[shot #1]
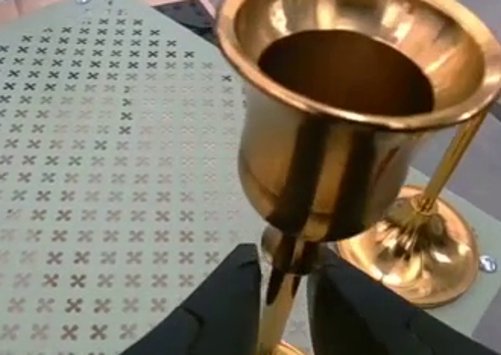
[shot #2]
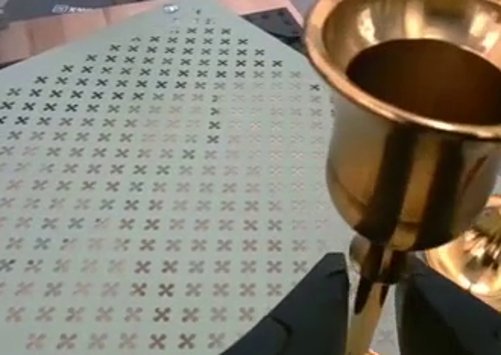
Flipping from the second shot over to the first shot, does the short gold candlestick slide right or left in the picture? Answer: Left
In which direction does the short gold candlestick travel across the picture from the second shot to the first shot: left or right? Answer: Left
